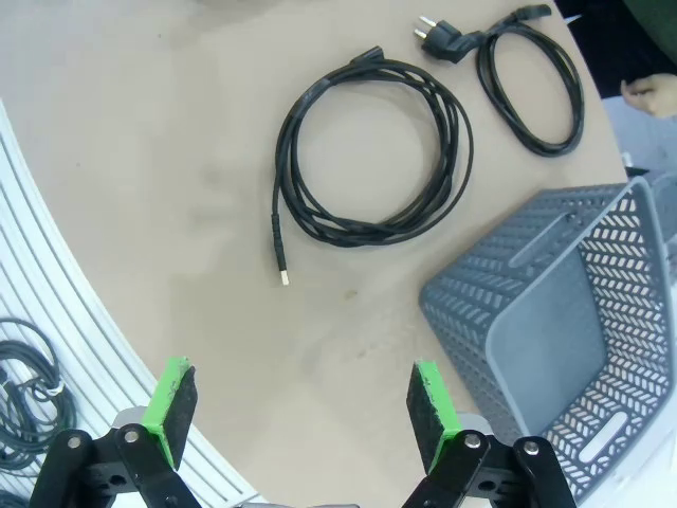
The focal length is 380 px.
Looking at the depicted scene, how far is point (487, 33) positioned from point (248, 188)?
26.6cm

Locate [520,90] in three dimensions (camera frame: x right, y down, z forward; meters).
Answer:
(0.193, -0.182, 0.351)

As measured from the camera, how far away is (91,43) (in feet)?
0.849

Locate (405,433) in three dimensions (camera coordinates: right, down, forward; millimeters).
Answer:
(67, 177, 365)

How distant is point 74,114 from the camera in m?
0.264

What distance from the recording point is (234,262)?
0.306m

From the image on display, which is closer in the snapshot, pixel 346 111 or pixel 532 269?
pixel 532 269

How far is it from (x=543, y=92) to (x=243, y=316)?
1.278 feet

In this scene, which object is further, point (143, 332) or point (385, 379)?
point (385, 379)

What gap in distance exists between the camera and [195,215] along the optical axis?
29.6 cm

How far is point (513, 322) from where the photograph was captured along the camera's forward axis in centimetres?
38.2

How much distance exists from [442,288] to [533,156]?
185 mm

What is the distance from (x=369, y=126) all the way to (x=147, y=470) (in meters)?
0.305

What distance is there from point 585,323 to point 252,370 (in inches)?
15.61

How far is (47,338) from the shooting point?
0.284 m

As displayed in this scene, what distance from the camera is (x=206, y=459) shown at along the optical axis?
0.328 m

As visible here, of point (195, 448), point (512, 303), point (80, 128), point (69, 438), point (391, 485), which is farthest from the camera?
point (391, 485)

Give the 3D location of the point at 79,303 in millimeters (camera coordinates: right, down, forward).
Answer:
(-230, 37, 284)

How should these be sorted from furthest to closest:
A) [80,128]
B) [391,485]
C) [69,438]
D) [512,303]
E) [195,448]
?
1. [391,485]
2. [195,448]
3. [80,128]
4. [512,303]
5. [69,438]

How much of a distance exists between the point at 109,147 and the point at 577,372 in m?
0.578

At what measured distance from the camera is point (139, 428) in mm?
85

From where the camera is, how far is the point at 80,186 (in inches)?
10.73

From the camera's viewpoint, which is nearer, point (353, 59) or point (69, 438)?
point (69, 438)
